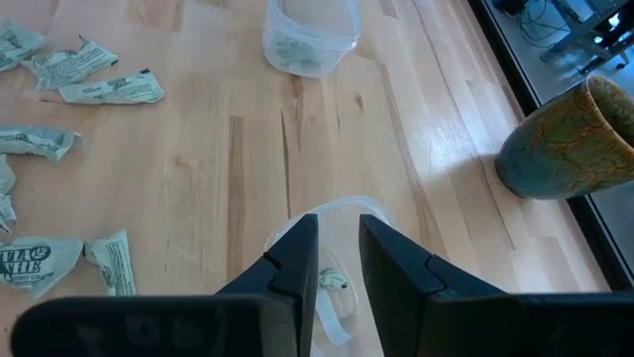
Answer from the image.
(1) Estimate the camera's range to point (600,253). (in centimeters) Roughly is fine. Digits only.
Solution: 35
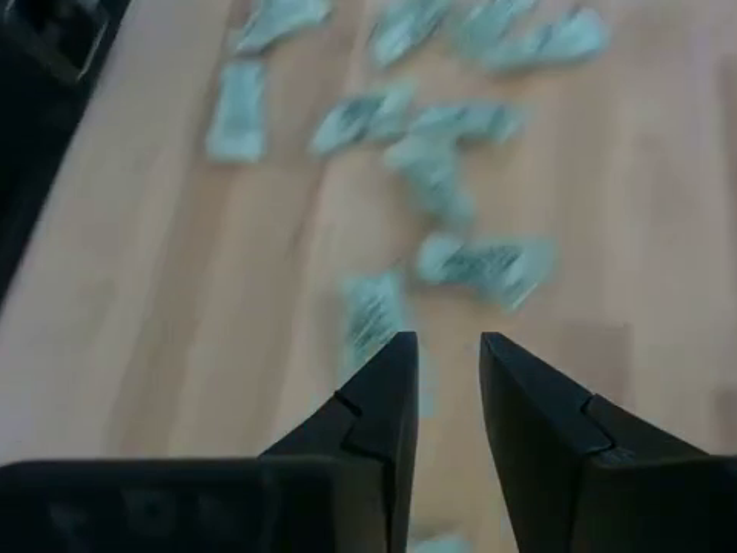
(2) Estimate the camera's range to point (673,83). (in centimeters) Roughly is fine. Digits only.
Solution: 22
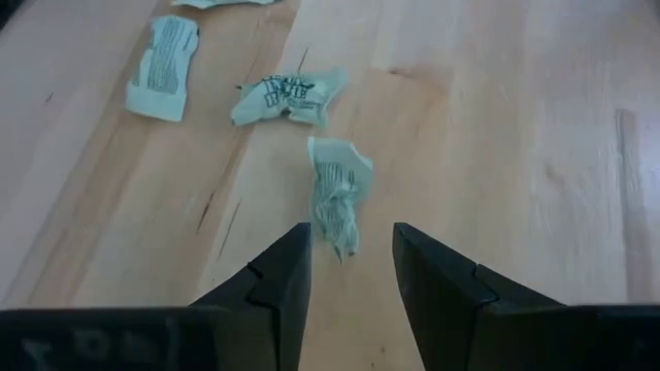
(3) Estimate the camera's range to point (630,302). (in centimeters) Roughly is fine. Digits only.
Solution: 14
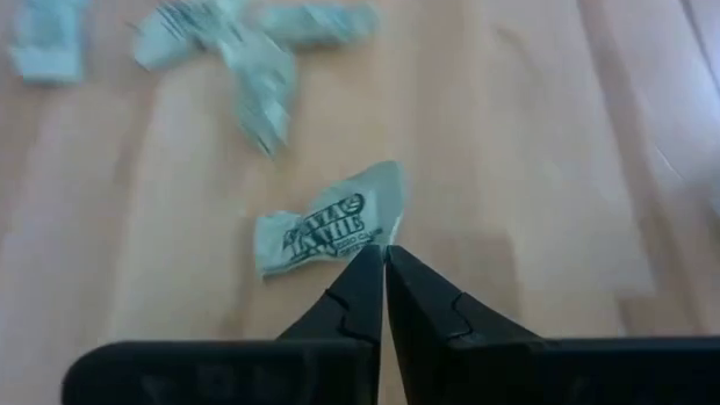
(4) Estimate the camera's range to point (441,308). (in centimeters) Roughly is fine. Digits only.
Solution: 7
